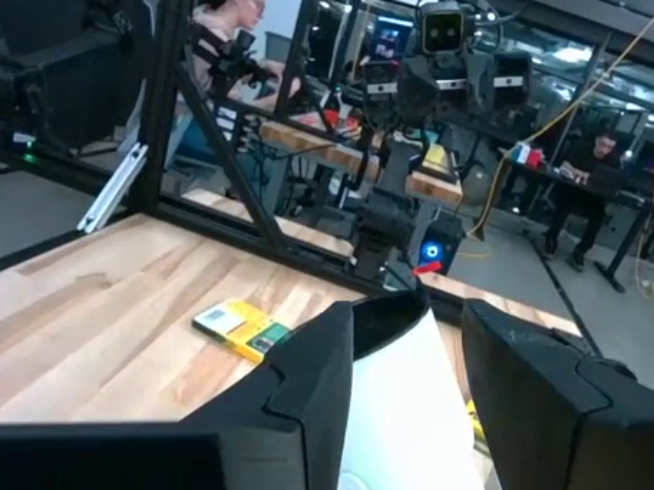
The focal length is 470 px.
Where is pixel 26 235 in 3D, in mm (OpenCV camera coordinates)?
(-1299, -40, 2152)

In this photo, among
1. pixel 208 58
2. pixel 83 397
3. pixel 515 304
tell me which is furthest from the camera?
pixel 208 58

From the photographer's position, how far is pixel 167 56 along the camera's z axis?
2.142 ft

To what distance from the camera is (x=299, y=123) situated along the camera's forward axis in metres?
1.808

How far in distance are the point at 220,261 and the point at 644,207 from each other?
450.9 cm

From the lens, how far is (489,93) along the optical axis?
0.460 metres

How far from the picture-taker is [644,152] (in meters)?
3.920

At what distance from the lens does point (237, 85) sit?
1888mm

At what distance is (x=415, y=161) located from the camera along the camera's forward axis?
66.4 cm

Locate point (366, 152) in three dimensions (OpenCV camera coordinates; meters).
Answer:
(0.141, -0.322, 1.621)

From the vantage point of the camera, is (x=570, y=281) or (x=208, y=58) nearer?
(x=208, y=58)

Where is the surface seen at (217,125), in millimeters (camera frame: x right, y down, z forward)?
(-154, -171, 685)

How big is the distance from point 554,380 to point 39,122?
879mm

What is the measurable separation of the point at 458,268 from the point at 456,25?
9.799 ft

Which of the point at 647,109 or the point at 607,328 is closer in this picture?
the point at 607,328

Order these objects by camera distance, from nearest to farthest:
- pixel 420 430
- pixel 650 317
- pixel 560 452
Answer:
pixel 560 452 < pixel 420 430 < pixel 650 317

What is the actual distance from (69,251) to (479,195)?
4345 mm

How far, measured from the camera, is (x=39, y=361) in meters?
0.421

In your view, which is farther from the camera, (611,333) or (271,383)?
(611,333)

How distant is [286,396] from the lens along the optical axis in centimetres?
6.5

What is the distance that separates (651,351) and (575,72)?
8.011 ft

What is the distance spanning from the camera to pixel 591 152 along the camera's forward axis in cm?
397.5

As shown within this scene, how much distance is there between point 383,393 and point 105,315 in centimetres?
37.3
